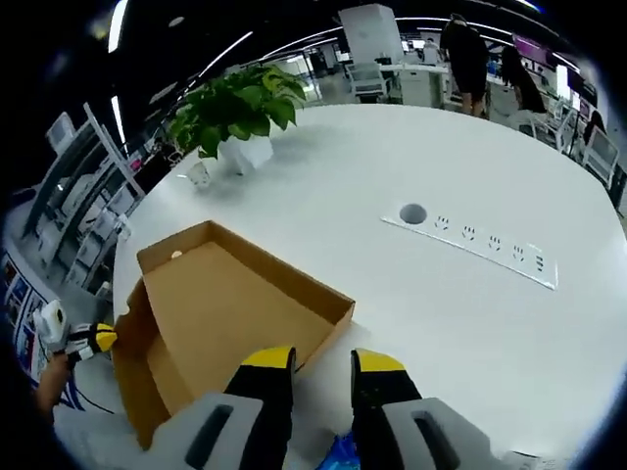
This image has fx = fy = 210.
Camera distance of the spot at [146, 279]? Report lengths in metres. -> 0.235 m
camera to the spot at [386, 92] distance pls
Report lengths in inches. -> 83.6 in
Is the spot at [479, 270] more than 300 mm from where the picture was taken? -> nope
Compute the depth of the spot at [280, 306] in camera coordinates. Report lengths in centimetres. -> 22.6 cm
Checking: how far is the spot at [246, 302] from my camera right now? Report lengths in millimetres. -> 228 mm
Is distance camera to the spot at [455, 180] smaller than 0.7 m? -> yep
